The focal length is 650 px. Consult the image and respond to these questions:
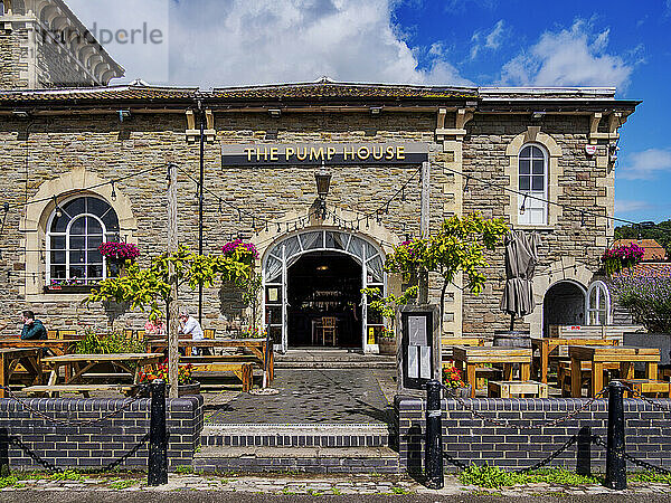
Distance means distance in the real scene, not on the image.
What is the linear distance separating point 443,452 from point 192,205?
9.09m

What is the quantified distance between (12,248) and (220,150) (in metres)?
4.94

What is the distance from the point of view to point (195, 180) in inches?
546

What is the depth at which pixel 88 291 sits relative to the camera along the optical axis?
13789 mm

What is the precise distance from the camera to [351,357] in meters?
13.6

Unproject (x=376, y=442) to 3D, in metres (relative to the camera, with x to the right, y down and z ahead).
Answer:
(0.43, 2.00, 6.77)

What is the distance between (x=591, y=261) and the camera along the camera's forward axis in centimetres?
1395

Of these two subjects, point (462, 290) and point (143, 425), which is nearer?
point (143, 425)

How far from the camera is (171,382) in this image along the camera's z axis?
24.1 feet

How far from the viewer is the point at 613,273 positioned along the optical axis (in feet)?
44.9

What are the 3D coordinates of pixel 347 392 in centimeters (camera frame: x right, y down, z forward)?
(18, 212, 967)

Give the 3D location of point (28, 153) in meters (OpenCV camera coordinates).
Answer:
(-6.62, -2.11, 13.94)

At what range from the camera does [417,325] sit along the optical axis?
301 inches

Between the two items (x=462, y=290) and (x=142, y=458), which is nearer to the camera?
(x=142, y=458)

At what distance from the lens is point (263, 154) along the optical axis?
45.4 ft

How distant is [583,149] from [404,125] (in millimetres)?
3956

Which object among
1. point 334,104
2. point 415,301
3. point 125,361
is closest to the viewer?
point 125,361

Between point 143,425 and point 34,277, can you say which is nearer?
point 143,425

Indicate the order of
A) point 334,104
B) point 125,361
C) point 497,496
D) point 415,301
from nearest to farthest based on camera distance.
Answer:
point 497,496 → point 125,361 → point 415,301 → point 334,104

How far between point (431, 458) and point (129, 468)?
2.95 meters

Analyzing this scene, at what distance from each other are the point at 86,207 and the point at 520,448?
1108 centimetres

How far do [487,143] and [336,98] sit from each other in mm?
3423

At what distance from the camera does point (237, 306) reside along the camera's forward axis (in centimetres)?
1360
